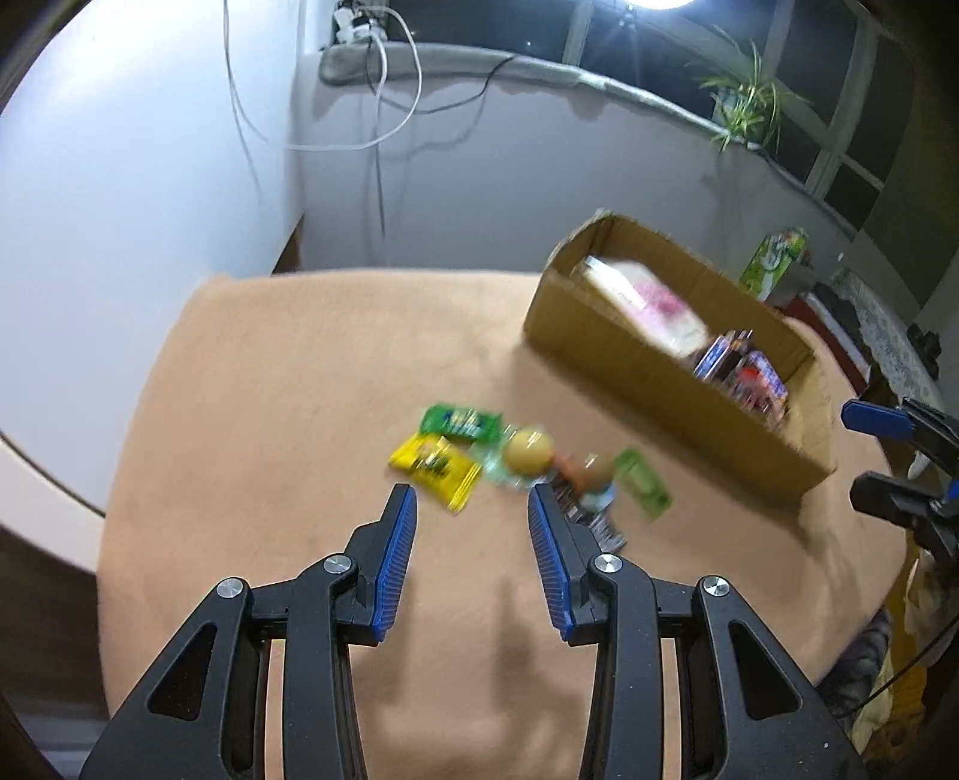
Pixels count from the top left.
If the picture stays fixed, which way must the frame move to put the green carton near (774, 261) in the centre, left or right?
right
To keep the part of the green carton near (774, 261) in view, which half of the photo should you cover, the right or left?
left
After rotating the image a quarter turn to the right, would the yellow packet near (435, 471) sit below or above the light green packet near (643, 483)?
above
